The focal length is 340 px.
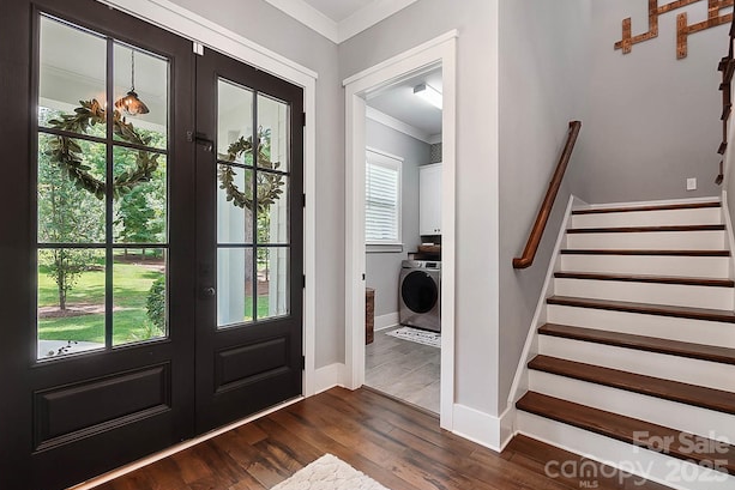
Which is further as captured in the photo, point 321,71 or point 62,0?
point 321,71

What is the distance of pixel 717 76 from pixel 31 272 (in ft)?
17.7

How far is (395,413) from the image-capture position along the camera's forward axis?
89.8 inches

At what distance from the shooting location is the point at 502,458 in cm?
178

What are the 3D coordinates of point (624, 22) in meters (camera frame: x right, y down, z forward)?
(2.78, -2.41, 3.64)

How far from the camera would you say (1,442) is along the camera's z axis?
4.69 ft

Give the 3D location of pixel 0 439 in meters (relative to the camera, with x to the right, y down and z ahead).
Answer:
(-1.51, 0.80, 1.43)

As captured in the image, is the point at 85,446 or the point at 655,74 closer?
the point at 85,446

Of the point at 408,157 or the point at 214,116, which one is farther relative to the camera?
the point at 408,157

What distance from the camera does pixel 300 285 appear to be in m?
2.50

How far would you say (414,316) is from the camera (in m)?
4.62

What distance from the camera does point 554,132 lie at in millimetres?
2700

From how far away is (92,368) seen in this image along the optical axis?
1643 mm

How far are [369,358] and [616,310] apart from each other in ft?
6.95

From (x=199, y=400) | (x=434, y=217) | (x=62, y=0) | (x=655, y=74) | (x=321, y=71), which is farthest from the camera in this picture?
(x=434, y=217)

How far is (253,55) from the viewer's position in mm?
2208

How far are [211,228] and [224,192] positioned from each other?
0.81 ft

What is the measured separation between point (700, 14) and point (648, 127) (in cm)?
108

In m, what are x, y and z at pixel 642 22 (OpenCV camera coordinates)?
(2.90, -2.35, 3.55)

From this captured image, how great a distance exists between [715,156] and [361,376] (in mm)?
3930

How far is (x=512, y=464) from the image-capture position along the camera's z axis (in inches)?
68.3

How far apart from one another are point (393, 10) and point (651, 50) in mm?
3036

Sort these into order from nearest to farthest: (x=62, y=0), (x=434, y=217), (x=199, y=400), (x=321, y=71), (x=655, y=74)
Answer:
(x=62, y=0) < (x=199, y=400) < (x=321, y=71) < (x=655, y=74) < (x=434, y=217)
